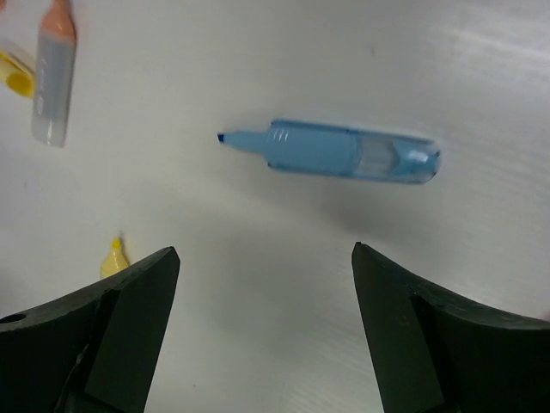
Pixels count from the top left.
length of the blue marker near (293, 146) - 12.1 centimetres.
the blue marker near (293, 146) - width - 2.5 centimetres.
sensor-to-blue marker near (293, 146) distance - 17.4 centimetres.
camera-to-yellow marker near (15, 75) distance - 24.0 centimetres.
